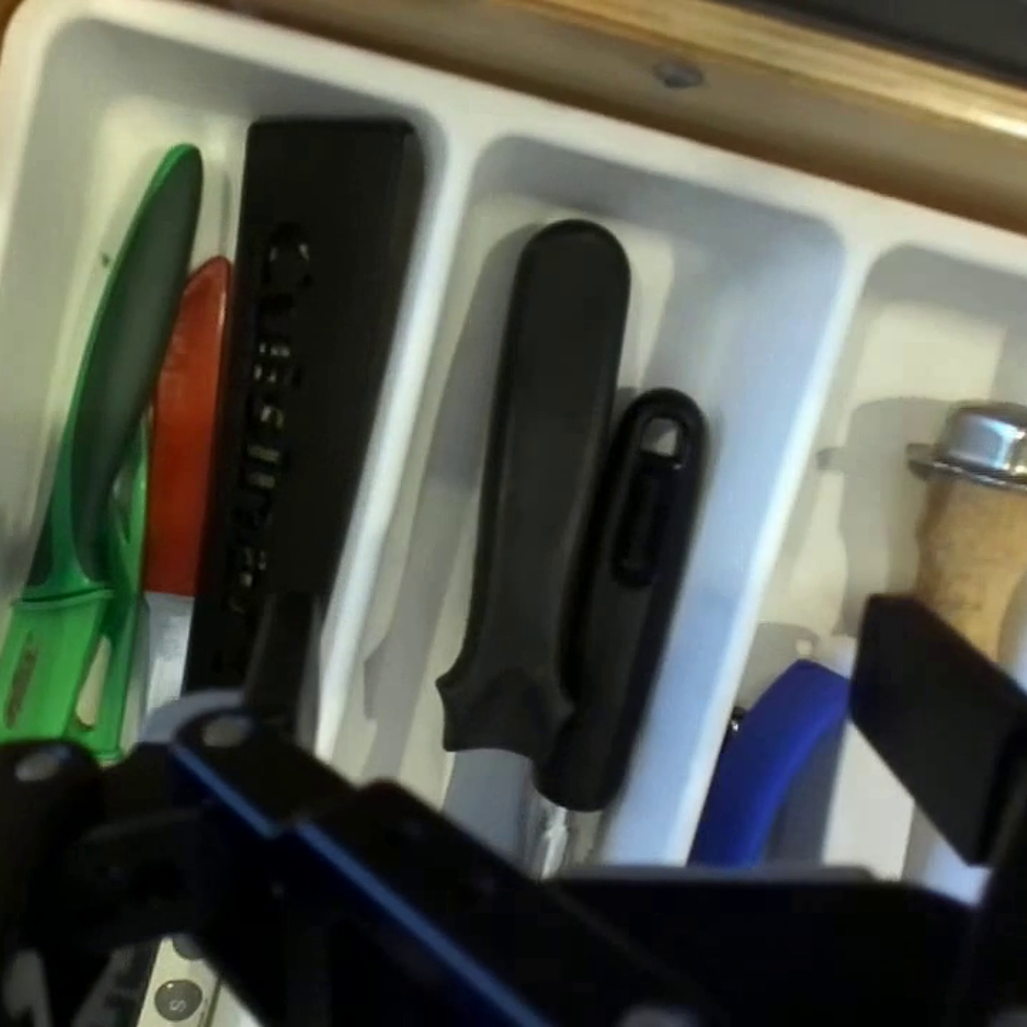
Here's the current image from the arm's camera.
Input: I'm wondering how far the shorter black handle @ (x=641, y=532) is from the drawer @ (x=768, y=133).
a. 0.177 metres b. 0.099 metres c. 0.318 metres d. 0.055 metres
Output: b
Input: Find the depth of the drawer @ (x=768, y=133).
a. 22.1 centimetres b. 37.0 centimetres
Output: a
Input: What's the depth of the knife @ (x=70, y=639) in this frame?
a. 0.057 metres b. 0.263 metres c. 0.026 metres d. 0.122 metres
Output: b
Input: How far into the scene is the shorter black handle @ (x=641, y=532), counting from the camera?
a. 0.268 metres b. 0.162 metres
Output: a
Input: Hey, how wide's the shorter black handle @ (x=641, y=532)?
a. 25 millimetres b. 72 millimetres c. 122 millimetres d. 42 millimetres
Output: a
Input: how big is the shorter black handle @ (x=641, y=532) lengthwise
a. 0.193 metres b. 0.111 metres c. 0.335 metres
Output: b
